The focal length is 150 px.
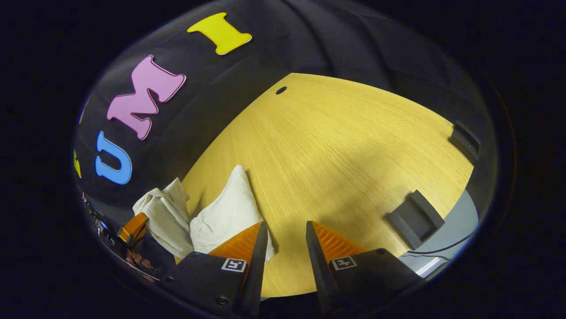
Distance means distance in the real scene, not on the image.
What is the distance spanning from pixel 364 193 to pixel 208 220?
0.368 meters

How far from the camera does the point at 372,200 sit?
16.0cm

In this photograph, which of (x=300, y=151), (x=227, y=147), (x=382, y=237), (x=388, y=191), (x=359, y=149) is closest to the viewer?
(x=382, y=237)

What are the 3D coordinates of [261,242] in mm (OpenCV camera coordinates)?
(-19, 74, 100)

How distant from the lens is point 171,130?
18.92 inches

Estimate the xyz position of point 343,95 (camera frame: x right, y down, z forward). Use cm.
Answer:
(15.0, -19.3, 29.7)

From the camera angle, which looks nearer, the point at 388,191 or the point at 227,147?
the point at 388,191

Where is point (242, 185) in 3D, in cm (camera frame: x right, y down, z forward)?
(-9.5, 5.7, 30.8)

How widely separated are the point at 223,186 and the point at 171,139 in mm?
429

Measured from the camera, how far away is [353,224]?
159 mm

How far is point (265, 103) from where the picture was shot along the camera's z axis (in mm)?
519

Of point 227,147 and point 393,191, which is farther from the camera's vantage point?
point 227,147

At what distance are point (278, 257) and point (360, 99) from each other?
1.302ft

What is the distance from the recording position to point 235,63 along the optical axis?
0.410 metres

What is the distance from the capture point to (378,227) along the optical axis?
0.135 metres

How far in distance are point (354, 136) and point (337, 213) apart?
15.2 cm

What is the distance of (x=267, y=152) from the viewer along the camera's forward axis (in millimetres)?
346

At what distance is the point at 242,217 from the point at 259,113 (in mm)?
414

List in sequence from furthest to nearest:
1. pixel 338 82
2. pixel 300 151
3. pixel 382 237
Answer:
pixel 338 82 > pixel 300 151 > pixel 382 237

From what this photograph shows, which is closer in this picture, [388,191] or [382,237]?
[382,237]

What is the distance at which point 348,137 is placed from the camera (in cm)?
23.4

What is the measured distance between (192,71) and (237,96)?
0.252m

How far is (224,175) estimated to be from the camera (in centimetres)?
41.3
